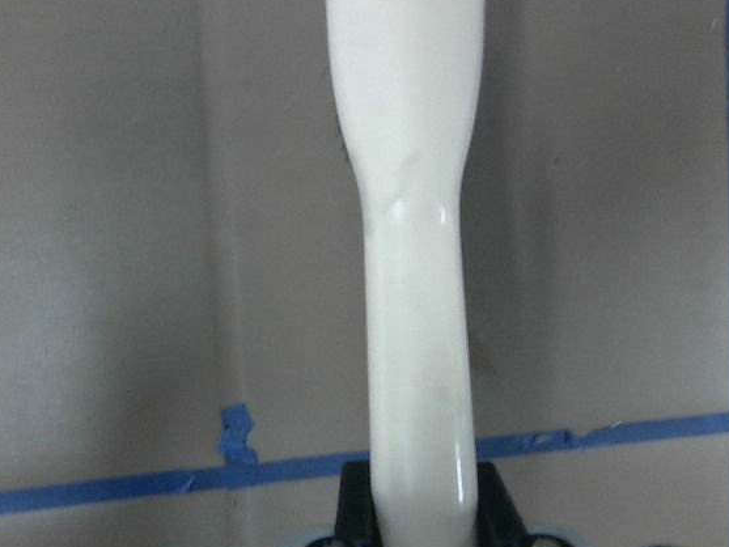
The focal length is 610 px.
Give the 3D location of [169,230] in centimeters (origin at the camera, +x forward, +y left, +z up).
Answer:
(26.2, 8.4, 1.8)

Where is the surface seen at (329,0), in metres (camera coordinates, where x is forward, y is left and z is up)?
(0.167, 0.010, 0.074)

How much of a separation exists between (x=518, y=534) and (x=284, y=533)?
0.583 feet

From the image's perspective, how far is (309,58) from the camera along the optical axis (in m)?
0.266

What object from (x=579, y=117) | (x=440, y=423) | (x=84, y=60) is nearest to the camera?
(x=440, y=423)

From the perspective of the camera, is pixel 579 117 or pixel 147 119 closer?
pixel 147 119

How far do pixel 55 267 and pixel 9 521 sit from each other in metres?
0.111

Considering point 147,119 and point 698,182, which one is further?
point 698,182

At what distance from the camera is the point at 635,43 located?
28.3 cm

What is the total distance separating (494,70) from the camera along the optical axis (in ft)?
0.905

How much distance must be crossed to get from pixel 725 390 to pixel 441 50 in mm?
237

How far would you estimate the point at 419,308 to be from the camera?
0.503ft

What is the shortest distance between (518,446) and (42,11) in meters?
0.282

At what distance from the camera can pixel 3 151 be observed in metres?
0.254

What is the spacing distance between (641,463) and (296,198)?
0.680 ft

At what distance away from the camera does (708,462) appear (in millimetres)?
294

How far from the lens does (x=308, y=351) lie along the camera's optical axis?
0.270 metres

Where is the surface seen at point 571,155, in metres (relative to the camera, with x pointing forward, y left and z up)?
(0.281, -0.096, 0.055)

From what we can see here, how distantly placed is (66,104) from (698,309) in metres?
0.301

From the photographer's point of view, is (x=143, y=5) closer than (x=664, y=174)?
Yes

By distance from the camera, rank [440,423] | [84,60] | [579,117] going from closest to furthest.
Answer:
[440,423] → [84,60] → [579,117]

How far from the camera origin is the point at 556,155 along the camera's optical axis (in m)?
0.280

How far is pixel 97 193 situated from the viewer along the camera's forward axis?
0.258 m
